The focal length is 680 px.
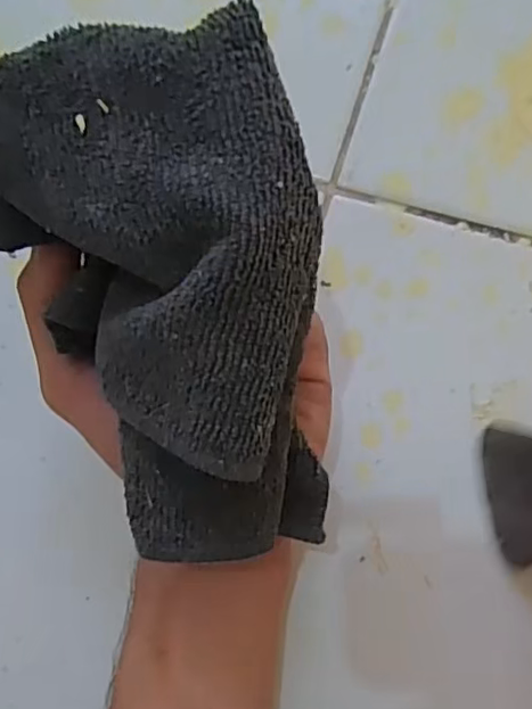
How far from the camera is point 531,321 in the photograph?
274mm

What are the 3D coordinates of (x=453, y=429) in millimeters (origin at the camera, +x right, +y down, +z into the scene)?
(74, 30, 268)

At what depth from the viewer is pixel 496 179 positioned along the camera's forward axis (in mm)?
285

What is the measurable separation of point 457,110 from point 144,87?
0.560 feet

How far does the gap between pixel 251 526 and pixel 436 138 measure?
184 millimetres

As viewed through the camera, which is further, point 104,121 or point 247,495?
point 247,495

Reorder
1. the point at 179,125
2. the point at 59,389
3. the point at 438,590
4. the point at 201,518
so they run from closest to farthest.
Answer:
1. the point at 179,125
2. the point at 201,518
3. the point at 59,389
4. the point at 438,590

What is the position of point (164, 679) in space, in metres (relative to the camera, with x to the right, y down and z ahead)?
(-0.034, 0.110, 0.219)

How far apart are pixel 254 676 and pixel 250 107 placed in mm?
180

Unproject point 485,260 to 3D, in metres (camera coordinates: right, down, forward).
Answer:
(0.088, -0.037, 0.281)

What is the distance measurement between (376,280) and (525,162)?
0.248ft

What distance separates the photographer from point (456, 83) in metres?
0.293

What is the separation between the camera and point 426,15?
0.982 feet

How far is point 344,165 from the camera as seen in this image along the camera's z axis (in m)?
0.291

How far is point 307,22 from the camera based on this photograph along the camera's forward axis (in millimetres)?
303

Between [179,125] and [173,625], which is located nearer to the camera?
[179,125]

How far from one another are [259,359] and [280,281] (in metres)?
0.019

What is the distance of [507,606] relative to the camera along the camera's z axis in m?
0.253

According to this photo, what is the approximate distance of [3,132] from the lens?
0.172 meters

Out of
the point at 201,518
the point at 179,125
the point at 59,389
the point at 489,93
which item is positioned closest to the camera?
the point at 179,125

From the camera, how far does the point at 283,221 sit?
16.1 cm

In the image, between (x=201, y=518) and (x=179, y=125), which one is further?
(x=201, y=518)
